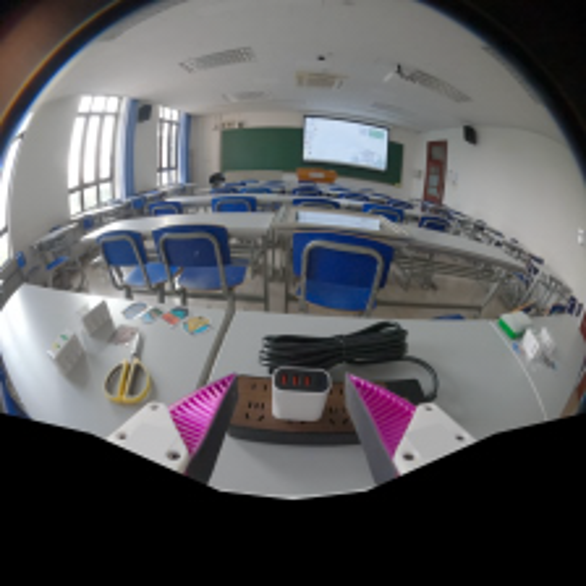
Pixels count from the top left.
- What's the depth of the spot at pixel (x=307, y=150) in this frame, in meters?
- 5.537 meters
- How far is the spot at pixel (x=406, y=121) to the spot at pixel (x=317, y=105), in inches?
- 96.9 inches
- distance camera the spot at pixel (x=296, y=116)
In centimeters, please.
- 503.3 centimeters
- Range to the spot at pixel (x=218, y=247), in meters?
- 0.899 meters
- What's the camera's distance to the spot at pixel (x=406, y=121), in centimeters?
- 426.9 centimeters
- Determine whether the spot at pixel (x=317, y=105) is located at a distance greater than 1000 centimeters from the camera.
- no
